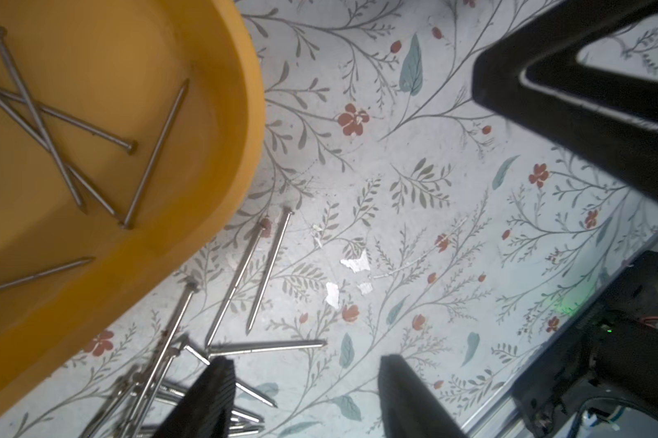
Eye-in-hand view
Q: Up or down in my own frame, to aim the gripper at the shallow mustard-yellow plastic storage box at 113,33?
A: Up.
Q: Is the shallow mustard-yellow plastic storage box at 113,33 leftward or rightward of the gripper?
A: Left.
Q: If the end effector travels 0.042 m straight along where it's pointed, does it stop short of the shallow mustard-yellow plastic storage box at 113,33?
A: Yes.
